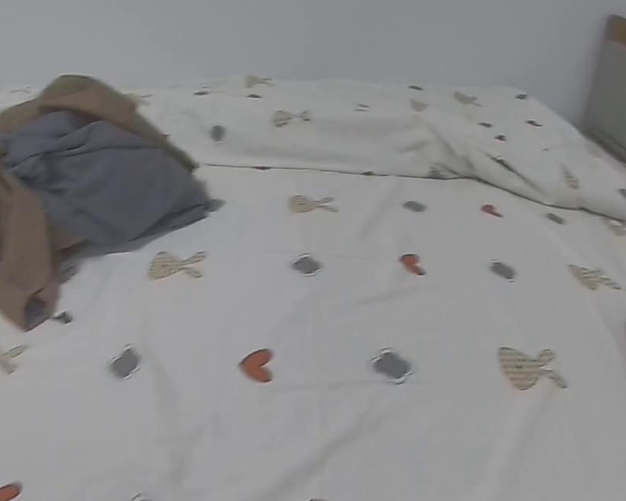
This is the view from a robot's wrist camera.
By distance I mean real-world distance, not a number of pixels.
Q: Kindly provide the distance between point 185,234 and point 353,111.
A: 45.8 cm
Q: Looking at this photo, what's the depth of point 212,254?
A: 56.0 cm
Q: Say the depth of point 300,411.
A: 35.3 cm
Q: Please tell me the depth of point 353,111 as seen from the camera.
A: 86.3 cm
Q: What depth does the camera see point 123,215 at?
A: 53.7 cm
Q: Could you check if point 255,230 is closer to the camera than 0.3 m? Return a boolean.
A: false
